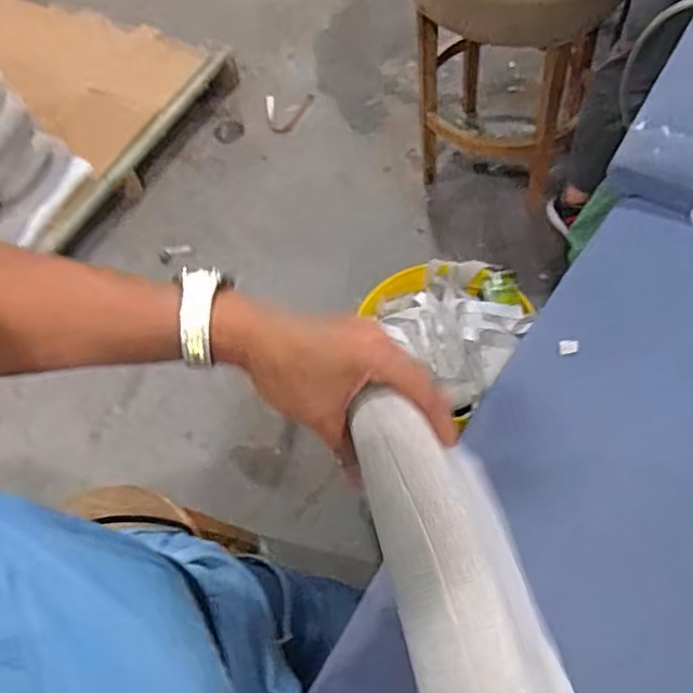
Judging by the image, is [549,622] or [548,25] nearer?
[549,622]

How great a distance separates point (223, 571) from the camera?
50.8 centimetres

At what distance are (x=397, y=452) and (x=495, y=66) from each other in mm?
1942

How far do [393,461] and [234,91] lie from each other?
6.521 feet

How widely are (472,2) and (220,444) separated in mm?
1043

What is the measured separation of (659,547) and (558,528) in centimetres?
8.9

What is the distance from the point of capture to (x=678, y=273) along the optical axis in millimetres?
676

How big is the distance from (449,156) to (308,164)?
0.415 meters

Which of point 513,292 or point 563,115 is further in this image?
point 563,115

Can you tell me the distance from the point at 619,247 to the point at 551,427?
232 millimetres

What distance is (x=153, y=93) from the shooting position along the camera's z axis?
209.9 cm

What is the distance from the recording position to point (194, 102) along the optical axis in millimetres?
2076

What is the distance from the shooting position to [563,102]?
164.2cm

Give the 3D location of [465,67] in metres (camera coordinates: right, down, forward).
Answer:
(0.370, -0.840, 2.093)

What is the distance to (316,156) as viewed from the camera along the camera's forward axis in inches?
78.84

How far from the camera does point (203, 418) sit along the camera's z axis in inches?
60.53

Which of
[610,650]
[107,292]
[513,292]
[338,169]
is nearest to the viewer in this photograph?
[107,292]

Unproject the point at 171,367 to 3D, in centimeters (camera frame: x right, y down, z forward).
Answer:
(-38.9, 5.5, 155.6)

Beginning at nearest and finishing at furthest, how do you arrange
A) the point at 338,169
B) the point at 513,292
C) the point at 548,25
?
the point at 513,292, the point at 548,25, the point at 338,169

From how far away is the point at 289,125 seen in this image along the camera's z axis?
2.048 metres

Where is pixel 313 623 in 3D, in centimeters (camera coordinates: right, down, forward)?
(-3.1, 26.5, 61.4)

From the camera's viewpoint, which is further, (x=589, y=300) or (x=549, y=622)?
(x=589, y=300)

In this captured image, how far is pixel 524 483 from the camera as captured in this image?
0.601 meters
